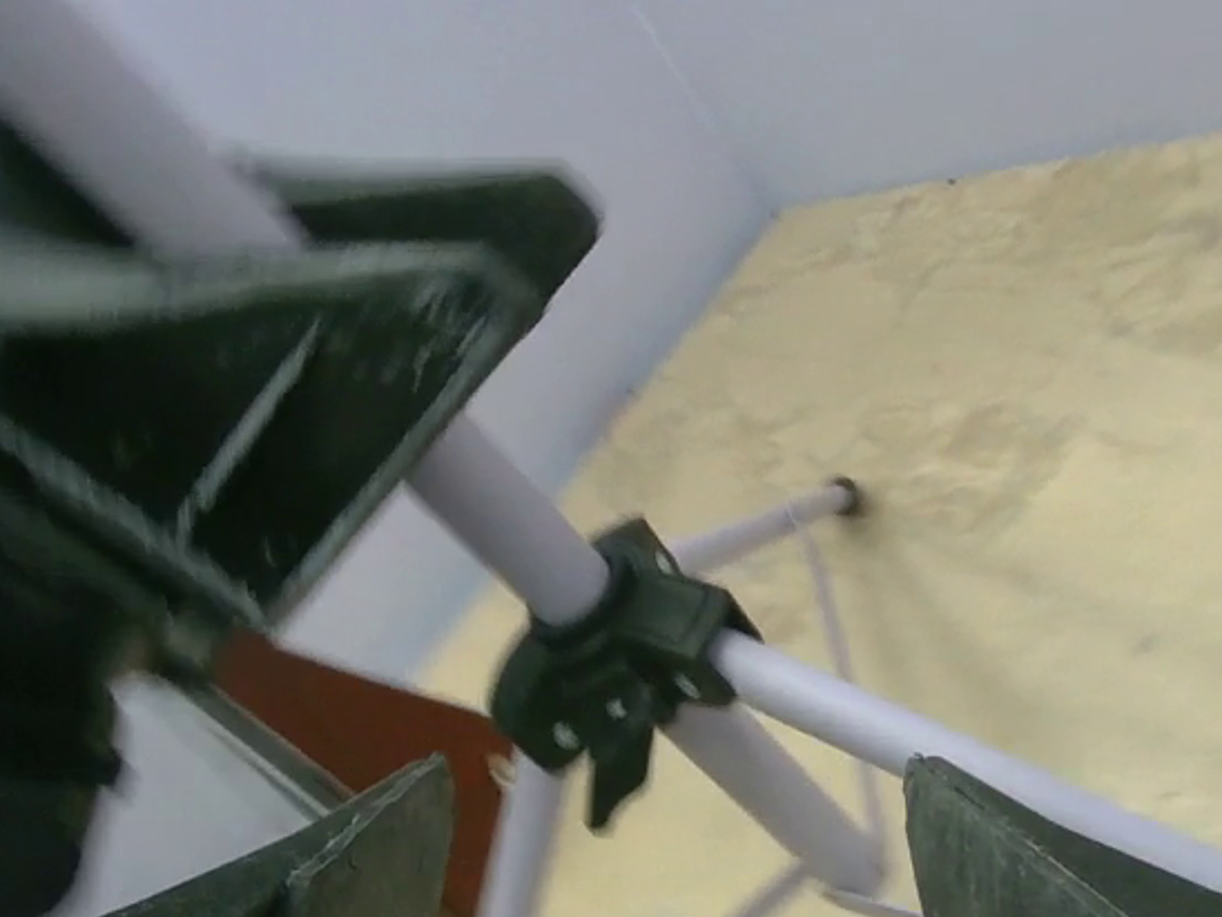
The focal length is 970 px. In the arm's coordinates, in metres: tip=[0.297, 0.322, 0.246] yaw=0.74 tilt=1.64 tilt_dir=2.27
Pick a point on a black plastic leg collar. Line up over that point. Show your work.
Black plastic leg collar: at (600, 679)
Spot straight below the gripper: below the image
Gap right in the image ≈ -0.028 m
Gap up in the image ≈ 0.049 m
Image right, in the arm's axes = (cos(yaw), sin(yaw)) = (cos(0.74), sin(0.74)) = (0.738, 0.674)
Image up, in the arm's axes = (-sin(yaw), cos(yaw)) = (-0.674, 0.738)
Move = gap right * image right + gap up * image up = -0.028 * (0.738, 0.674) + 0.049 * (-0.674, 0.738) = (-0.054, 0.017) m
Target = tip + move = (0.297, 0.322) + (-0.054, 0.017) = (0.243, 0.339) m
Length of the move = sqrt((-0.054)^2 + 0.017^2) = 0.057 m
Already lined up (within 0.02 m)? 0.057 >= 0.02, so no
